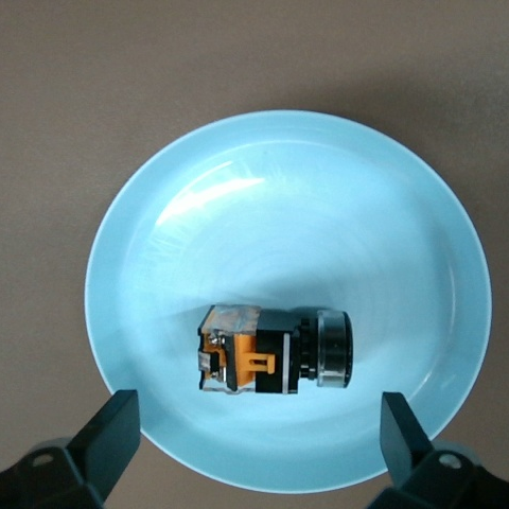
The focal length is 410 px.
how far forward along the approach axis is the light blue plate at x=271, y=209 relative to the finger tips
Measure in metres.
0.032 metres
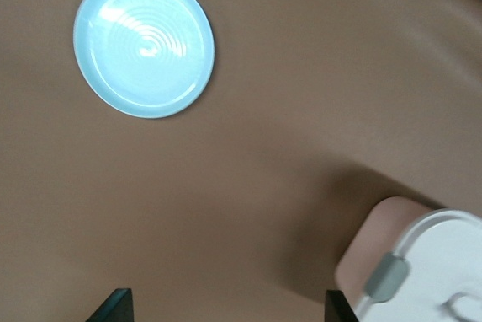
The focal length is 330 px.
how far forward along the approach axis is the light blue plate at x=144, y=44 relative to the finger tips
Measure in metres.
0.307 metres
